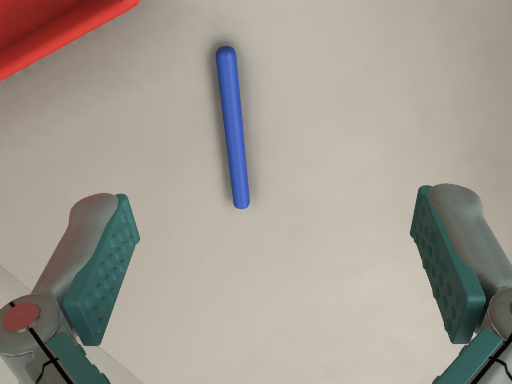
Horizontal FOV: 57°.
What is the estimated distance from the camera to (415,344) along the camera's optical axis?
14.97 inches

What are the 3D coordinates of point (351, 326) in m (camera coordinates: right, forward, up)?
(0.074, 0.368, -0.105)

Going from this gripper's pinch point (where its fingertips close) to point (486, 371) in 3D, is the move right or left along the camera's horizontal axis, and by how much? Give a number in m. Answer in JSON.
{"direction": "right", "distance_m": 0.033}

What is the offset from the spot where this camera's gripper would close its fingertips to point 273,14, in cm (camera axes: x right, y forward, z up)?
(0.4, 9.8, 8.7)

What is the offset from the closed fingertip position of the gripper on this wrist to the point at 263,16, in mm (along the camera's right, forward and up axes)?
(0, 99, 86)

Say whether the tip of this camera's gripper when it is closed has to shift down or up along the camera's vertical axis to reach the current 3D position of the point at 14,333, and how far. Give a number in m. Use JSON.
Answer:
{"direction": "down", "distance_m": 0.021}

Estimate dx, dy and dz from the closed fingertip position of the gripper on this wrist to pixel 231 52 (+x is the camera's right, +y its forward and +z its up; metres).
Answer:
(-0.015, 0.102, 0.070)

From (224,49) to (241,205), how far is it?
9.5 cm

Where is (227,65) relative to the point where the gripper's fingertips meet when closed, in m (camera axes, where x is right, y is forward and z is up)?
(-0.017, 0.104, 0.065)

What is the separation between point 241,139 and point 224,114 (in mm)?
18

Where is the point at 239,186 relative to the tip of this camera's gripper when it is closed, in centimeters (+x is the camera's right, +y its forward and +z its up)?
(-1.3, 15.1, 0.8)

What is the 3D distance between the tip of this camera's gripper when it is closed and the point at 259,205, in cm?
17.3

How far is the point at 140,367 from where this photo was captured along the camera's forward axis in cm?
41.7

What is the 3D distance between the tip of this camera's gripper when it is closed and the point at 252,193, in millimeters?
167

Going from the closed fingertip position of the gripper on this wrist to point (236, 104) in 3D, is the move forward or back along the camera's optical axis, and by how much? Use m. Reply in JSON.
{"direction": "forward", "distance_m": 0.118}

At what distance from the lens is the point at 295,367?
0.41 m

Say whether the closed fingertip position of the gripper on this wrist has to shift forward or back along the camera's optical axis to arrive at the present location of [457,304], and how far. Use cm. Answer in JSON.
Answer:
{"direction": "back", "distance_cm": 3.0}

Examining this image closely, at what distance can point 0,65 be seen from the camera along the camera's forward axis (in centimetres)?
18.7

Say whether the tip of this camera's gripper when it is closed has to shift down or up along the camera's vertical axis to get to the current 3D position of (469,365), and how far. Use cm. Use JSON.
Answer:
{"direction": "down", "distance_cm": 2.3}
